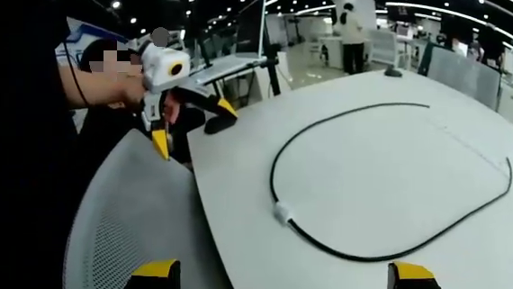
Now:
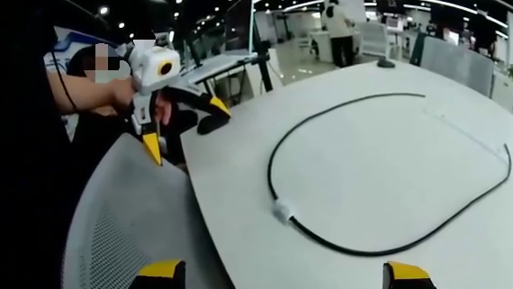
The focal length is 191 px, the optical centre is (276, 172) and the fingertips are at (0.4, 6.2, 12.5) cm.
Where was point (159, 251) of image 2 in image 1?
[161, 248]
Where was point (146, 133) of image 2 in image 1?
[155, 130]
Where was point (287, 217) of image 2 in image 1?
[286, 219]
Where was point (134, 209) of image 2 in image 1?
[138, 205]
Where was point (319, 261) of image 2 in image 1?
[316, 265]
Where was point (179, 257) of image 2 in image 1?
[176, 256]
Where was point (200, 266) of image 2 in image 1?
[199, 263]
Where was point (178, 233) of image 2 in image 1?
[180, 230]
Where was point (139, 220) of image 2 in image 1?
[143, 216]
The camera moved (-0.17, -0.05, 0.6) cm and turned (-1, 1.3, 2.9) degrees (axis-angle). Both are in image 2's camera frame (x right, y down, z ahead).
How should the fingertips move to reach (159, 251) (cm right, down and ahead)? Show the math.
In image 1: (161, 248)
Lens distortion: too large to triangulate
Depth by eye: about 20.4 cm
Right of the camera: about -15.6 cm
Down from the camera: about 10.6 cm
From the fingertips = (right, down, depth) - fingertips = (-15.6, 10.6, 20.4) - (0.4, 6.2, 12.5) = (-16.0, 4.4, 7.9) cm
Between the fingers? no
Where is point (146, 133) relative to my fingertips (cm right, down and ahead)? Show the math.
In image 1: (155, 130)
Lens distortion: too large to triangulate
Depth by eye: about 22.2 cm
Right of the camera: about -18.6 cm
Down from the camera: about -5.6 cm
From the fingertips = (right, down, depth) - fingertips = (-18.6, -5.6, 22.2) - (0.4, 6.2, 12.5) = (-19.0, -11.8, 9.7) cm
Between the fingers? no
